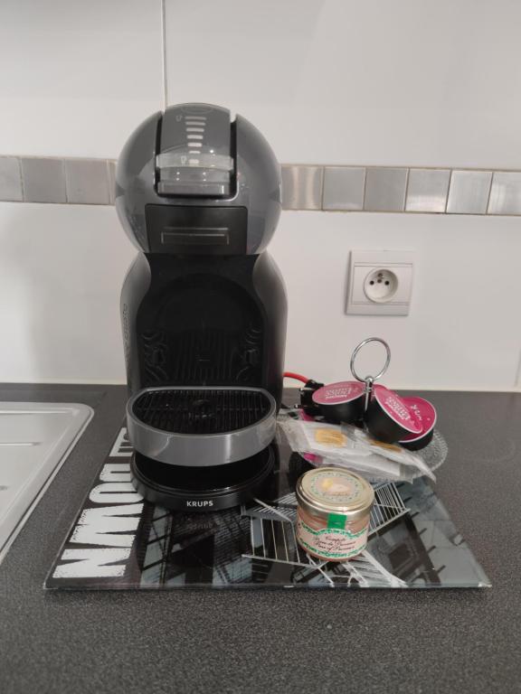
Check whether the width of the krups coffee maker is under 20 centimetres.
Yes
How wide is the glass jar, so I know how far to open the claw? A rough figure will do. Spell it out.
Six centimetres
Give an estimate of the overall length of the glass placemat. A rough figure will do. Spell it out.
Thirty-three centimetres
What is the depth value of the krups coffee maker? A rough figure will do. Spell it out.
Sixty centimetres
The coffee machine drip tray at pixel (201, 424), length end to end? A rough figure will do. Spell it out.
Thirteen centimetres
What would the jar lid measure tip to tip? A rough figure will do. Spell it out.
Six centimetres
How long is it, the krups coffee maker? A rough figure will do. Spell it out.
Thirty-five centimetres
